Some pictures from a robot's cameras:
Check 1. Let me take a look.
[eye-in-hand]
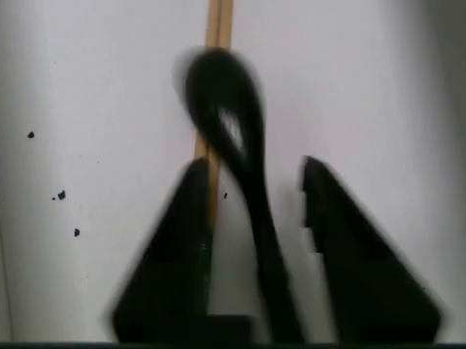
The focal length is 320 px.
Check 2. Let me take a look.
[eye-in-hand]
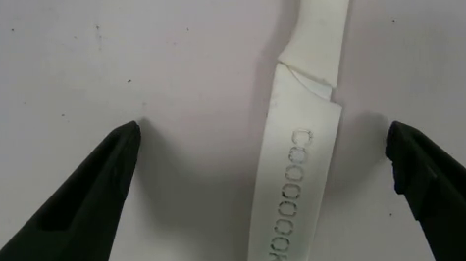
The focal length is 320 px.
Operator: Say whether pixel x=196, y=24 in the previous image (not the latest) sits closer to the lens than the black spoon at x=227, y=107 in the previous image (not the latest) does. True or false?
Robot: False
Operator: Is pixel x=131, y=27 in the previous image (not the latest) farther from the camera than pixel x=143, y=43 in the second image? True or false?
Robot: True
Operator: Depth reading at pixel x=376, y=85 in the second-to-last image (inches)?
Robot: 6.6 inches
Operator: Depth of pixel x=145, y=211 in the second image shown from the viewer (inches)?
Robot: 4.8 inches
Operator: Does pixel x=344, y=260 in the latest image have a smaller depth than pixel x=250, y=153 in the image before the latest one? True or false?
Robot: True
